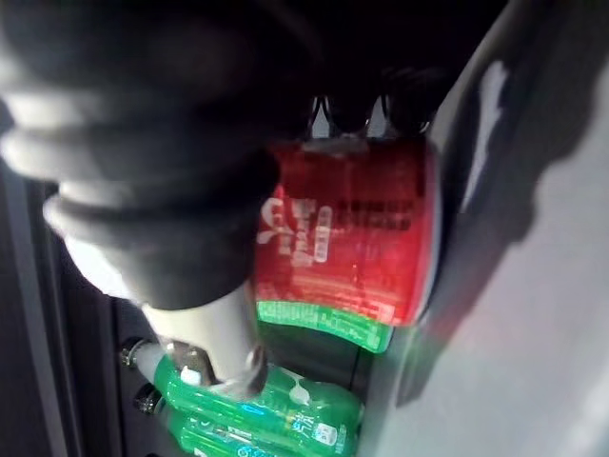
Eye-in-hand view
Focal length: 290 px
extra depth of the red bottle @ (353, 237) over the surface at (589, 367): 55 mm
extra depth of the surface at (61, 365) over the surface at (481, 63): 270 mm
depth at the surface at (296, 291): 95 mm
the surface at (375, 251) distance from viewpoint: 89 mm
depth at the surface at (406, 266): 88 mm
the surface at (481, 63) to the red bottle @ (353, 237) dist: 83 mm
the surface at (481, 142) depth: 87 mm
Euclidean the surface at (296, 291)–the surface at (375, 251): 28 mm
